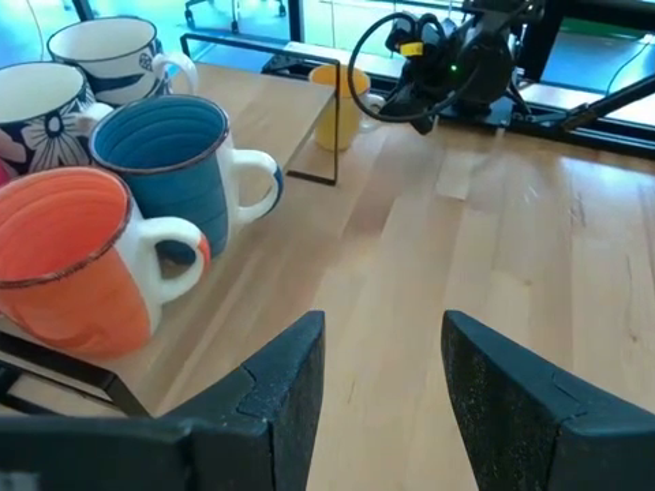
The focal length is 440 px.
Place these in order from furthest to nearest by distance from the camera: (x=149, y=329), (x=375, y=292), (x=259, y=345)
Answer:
(x=375, y=292) > (x=259, y=345) > (x=149, y=329)

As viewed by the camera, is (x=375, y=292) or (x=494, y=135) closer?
(x=375, y=292)

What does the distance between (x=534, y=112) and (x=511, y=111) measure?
1.74 inches

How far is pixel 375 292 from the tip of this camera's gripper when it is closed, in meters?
0.40

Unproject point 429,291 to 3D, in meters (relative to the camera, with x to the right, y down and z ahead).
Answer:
(0.117, 0.053, 0.504)

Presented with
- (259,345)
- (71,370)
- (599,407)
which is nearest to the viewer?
(599,407)

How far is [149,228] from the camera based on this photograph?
248mm

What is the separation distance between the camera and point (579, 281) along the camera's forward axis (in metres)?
0.51

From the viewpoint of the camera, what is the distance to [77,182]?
0.855ft

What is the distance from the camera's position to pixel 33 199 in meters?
0.26

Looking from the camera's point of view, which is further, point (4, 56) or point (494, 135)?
point (4, 56)

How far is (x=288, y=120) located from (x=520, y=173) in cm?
36.8

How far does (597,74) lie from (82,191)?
2.81m

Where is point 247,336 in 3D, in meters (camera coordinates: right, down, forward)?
(-0.084, 0.096, 0.469)

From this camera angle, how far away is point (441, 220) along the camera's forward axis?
0.58 m

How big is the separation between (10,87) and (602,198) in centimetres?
67.8

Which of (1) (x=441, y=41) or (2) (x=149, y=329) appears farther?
(1) (x=441, y=41)

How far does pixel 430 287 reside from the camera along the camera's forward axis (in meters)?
0.51

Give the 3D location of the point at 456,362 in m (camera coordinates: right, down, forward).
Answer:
(0.028, 0.025, 0.094)

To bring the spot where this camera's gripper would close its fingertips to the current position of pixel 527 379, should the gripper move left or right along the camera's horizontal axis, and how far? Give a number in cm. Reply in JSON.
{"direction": "right", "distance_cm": 1.8}

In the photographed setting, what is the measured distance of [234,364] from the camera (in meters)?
0.45

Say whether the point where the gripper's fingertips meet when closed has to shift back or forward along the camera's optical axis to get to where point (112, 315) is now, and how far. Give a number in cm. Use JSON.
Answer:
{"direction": "forward", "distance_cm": 13.9}

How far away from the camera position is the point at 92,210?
0.27 meters

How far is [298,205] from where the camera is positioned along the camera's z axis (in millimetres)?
602

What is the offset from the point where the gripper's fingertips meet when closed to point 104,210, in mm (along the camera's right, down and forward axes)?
(-145, -41, 154)

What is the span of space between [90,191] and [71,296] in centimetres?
7.0

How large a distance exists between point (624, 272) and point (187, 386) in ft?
1.69
